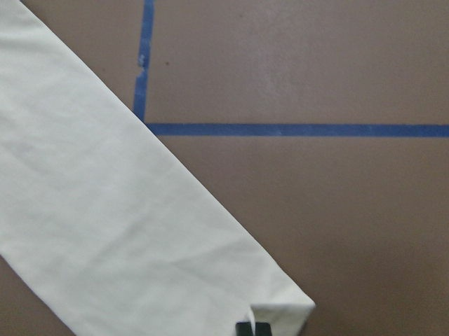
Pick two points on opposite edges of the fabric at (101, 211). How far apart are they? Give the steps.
Physical size ≈ 14.0 cm
Edges: (27, 283), (166, 149)
Size in pixels = √((166 - 27)² + (283 - 149)²) = 193 px
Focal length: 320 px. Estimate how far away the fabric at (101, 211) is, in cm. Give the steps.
Distance from the camera = focal length · physical size / size in pixels = 320 · 14.0 / 193 = 23.2 cm
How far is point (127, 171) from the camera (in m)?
0.249
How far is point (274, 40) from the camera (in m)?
0.268
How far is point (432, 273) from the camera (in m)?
0.220
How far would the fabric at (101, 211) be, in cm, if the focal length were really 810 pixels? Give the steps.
Distance from the camera = focal length · physical size / size in pixels = 810 · 14.0 / 193 = 58.8 cm
